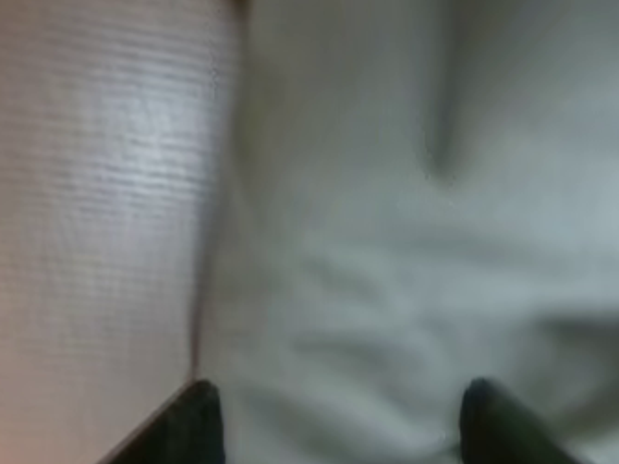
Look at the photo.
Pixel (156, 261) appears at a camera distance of 17.6 centimeters.
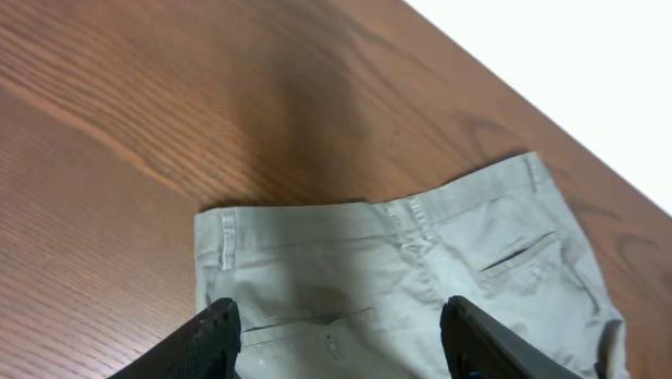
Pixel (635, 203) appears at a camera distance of 52.5 centimeters.
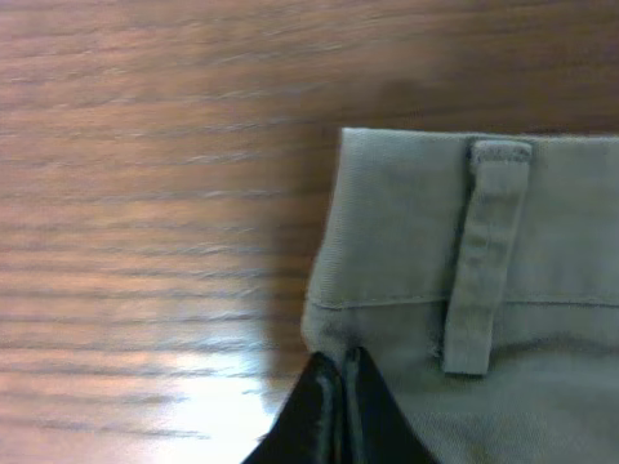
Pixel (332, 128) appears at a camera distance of 10.0 centimeters.
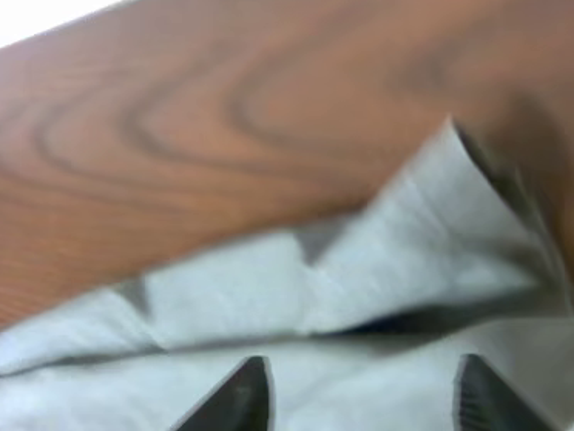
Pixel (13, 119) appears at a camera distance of 43.7 centimeters.
